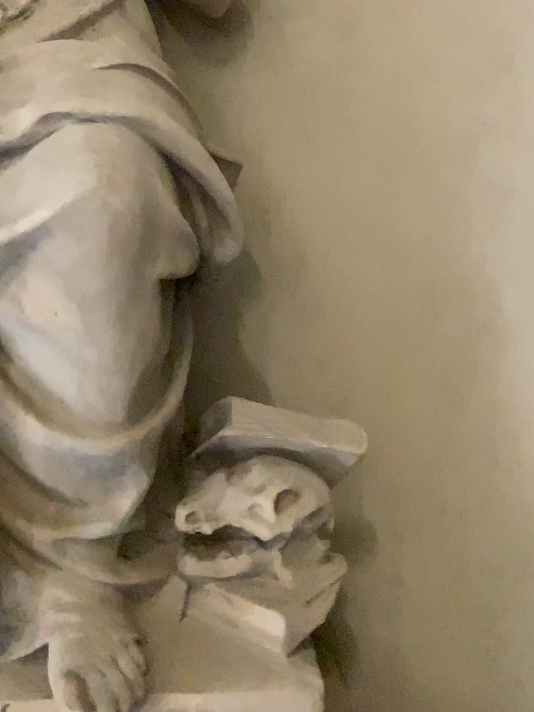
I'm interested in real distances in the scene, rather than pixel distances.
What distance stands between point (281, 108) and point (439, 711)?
1854mm

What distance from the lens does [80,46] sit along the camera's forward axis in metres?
2.13

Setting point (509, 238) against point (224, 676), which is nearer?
point (224, 676)

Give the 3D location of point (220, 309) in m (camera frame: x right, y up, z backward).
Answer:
(-0.15, 0.15, -2.96)

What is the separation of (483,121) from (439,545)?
1.22 m

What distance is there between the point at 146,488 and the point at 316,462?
42 cm

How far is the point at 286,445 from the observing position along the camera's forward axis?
222cm

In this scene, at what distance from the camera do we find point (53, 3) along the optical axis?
226 cm

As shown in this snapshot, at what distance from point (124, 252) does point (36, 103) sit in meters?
0.38

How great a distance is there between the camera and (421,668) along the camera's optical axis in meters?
2.69

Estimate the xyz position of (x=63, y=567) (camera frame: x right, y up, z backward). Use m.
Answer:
(-0.43, -0.45, -2.05)

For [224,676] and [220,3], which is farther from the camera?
[220,3]

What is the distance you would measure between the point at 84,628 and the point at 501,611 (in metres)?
1.15

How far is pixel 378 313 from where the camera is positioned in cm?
278

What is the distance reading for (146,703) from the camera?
2.01 m

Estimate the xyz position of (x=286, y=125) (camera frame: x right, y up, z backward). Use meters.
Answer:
(0.06, 0.73, -2.91)

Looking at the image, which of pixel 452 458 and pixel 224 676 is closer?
pixel 224 676

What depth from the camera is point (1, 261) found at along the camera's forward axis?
1719 mm

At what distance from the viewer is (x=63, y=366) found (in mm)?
1854

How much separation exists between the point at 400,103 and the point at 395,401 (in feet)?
2.93

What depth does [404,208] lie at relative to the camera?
2.74m
